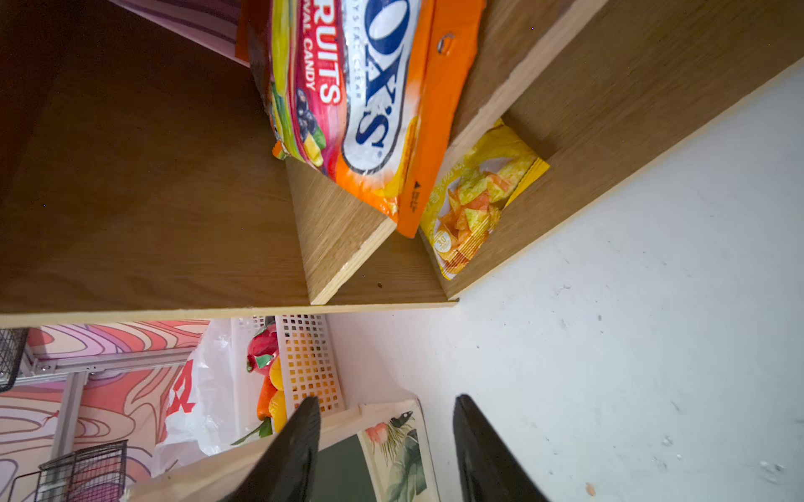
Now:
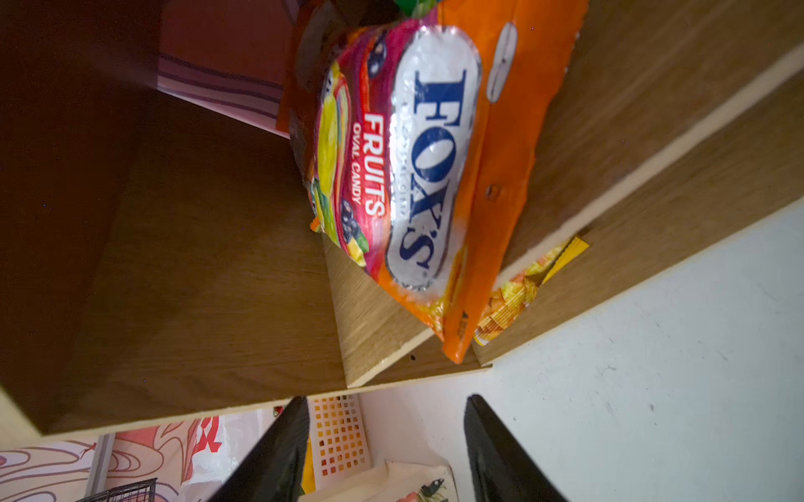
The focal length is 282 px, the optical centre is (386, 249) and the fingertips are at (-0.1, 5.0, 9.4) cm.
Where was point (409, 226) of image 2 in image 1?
[365, 110]
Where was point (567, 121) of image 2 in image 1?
out of view
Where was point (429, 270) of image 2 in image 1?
[383, 148]
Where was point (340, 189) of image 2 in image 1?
[294, 78]
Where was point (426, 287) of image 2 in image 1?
[381, 168]
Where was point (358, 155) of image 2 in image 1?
[310, 28]
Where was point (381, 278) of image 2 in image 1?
[338, 172]
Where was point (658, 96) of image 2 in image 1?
out of view
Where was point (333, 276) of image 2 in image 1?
[297, 201]
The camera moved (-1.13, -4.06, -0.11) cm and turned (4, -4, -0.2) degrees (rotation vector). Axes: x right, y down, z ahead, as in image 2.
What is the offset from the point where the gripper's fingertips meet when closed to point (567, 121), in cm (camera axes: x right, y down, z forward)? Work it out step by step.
Same point in image 1: out of view, so can't triangulate
Depth by eye: about 9.8 cm
Right of the camera: about 6.3 cm
Down from the camera: about -4.2 cm
From the fingertips = (right, down, depth) - fingertips = (6.3, -4.2, 9.8) - (-0.1, 5.0, 9.4) = (6.4, -9.2, 0.4) cm
Between the fingers? no
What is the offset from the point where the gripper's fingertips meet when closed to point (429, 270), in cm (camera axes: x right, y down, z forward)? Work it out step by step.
Same point in image 1: (383, 148)
Lens distortion: small
With the camera's turn undone = (383, 148) rotated by (-4, 4, 0.2) degrees = (403, 170)
Disparity in y = 170 - 270 = -100 px
Pixels from centre = 170 - 249 = -79 px
Depth = (focal length * move down - pixels from centre * move ahead) / disparity = (282 * (-4.06) - (-79) * (-0.11)) / (-100) = (-1144.92 - 8.69) / (-100) = -1153.61 / (-100) = 11.5 cm
Right of the camera = (x - centre x) * depth / focal length = (429 - 386) * 11.5 / 282 = 1.8 cm
Down from the camera = (y - centre y) * depth / focal length = (270 - 249) * 11.5 / 282 = 0.9 cm
From the fingertips = (right, down, depth) - fingertips = (1.8, 0.9, 11.5) - (-0.1, 5.0, 9.4) = (1.9, -4.1, 2.1) cm
Between the fingers? no
